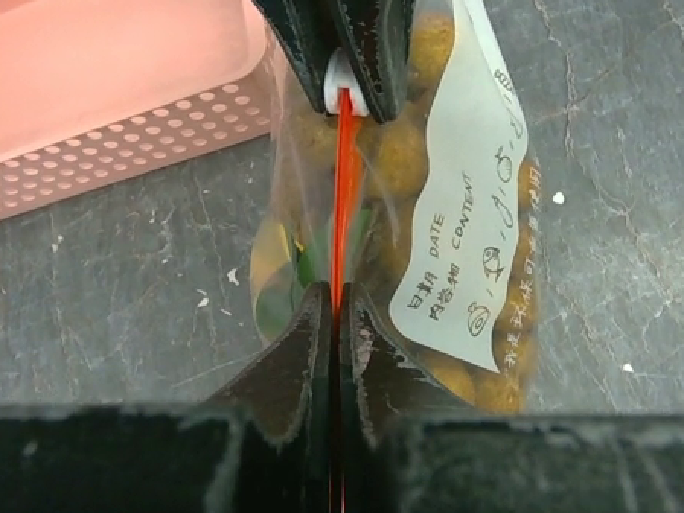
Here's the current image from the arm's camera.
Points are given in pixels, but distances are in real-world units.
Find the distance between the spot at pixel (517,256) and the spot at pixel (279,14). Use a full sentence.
The spot at pixel (517,256) and the spot at pixel (279,14) are 12.2 centimeters apart.
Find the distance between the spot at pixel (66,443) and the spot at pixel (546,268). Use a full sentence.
The spot at pixel (66,443) and the spot at pixel (546,268) are 32.3 centimeters apart.
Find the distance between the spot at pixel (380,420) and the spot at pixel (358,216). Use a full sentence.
The spot at pixel (380,420) and the spot at pixel (358,216) are 9.0 centimeters apart.
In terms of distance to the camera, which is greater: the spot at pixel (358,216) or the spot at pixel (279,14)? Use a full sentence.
Of the pair the spot at pixel (358,216) and the spot at pixel (279,14), the one farther out is the spot at pixel (358,216).
